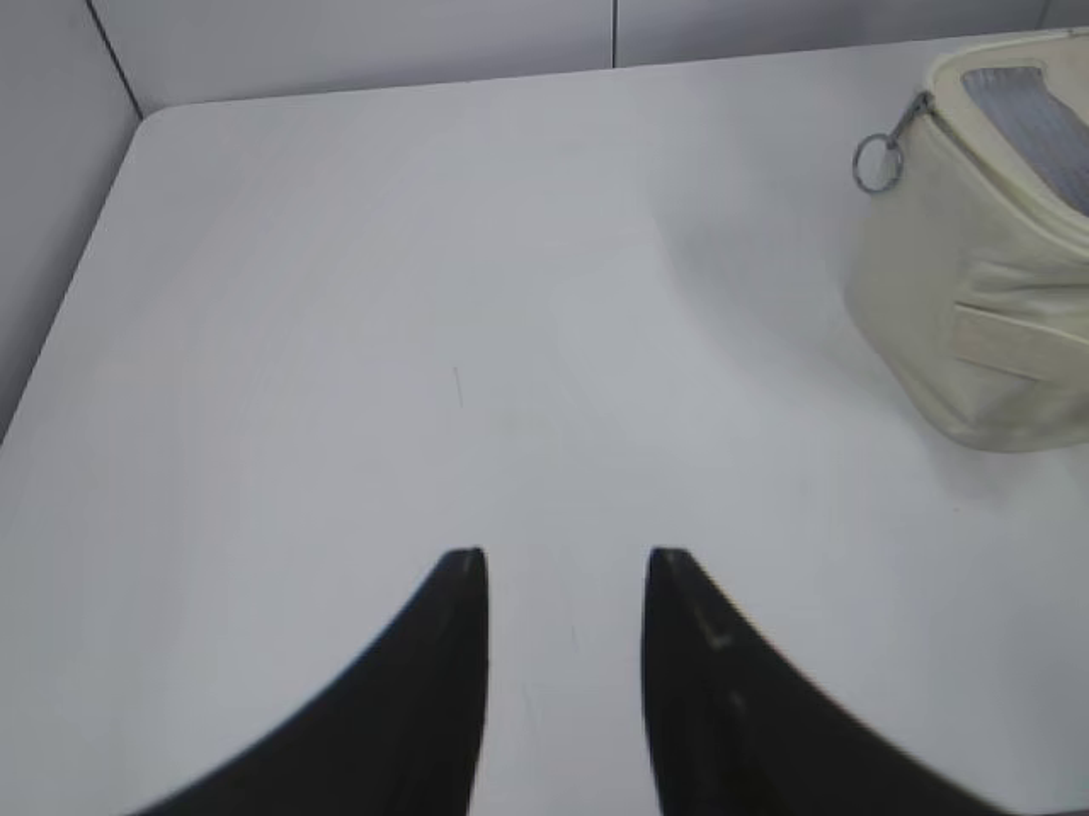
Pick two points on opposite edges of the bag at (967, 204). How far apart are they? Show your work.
Actual size ≈ 18.9 cm
Opposite edges: (967, 48), (967, 446)
Size in the image = 446 − 48 = 398 px
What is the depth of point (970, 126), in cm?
35.4
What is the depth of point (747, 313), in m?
0.49
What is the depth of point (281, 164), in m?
0.61
